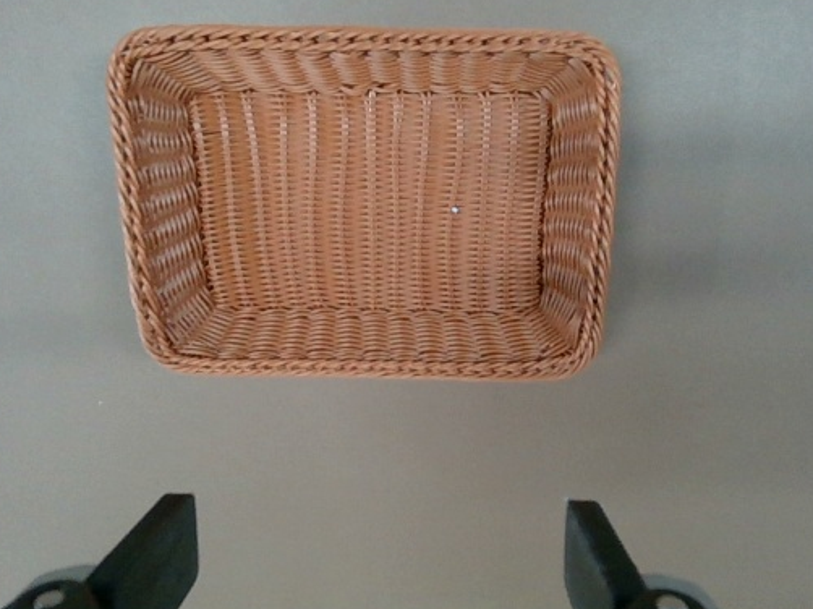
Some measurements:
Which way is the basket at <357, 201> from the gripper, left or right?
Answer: left
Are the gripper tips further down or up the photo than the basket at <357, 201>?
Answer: down
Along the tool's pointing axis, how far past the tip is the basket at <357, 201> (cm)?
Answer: 34.1 cm
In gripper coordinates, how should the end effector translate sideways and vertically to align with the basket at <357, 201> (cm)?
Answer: left: 4.1 cm, then up: 10.8 cm
